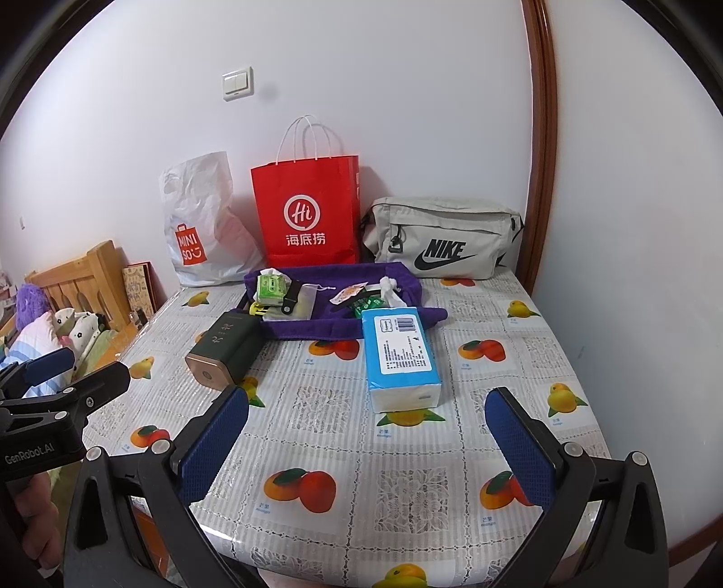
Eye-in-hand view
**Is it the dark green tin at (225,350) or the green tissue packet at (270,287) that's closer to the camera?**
dark green tin

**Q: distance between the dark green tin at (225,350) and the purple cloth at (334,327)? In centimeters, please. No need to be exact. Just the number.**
18

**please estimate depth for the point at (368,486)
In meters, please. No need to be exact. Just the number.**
0.27

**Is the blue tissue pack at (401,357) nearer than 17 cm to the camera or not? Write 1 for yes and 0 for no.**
0

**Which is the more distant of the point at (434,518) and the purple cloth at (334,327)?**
purple cloth at (334,327)

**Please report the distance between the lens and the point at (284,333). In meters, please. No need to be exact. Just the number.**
0.46

